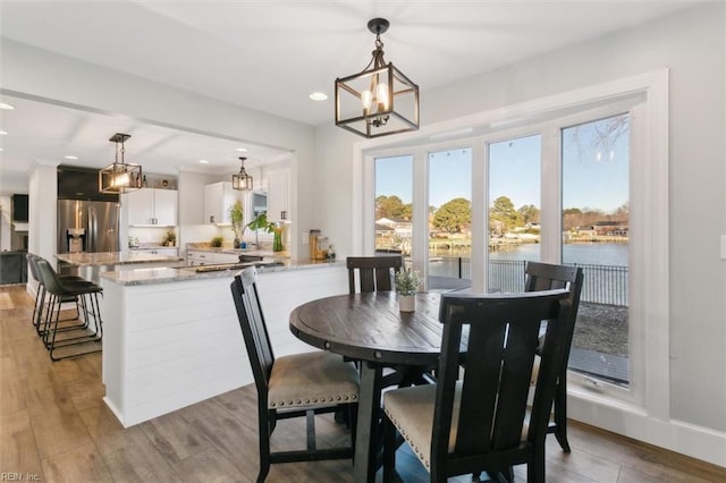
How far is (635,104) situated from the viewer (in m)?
2.20

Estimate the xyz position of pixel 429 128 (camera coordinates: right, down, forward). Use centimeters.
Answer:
(58, -99, 306)

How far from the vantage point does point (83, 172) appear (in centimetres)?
650

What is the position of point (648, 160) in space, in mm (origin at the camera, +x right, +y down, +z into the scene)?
(1740, -495, 2119)

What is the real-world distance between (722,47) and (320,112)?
2998 millimetres

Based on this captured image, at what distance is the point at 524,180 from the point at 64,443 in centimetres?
359

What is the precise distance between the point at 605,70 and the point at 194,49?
2735 mm

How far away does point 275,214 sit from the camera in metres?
5.03

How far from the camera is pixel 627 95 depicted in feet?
7.15

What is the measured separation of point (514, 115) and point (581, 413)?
2.17 m

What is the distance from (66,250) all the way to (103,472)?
5889 mm

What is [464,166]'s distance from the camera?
3.10 meters

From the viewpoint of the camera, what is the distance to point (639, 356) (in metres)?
2.20

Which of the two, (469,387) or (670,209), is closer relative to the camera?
(469,387)

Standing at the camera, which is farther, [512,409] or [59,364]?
[59,364]

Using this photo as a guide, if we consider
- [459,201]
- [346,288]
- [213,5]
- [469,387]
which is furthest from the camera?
[346,288]

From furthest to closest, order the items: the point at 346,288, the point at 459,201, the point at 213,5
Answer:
the point at 346,288 > the point at 459,201 > the point at 213,5

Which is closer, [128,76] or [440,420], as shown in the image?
[440,420]

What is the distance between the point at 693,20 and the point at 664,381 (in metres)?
2.09

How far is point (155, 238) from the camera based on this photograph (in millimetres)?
7617

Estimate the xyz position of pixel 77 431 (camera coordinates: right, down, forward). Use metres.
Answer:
(-1.83, 1.22, 2.23)

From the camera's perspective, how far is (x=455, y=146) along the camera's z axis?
10.3 feet

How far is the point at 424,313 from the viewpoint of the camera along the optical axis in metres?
2.01
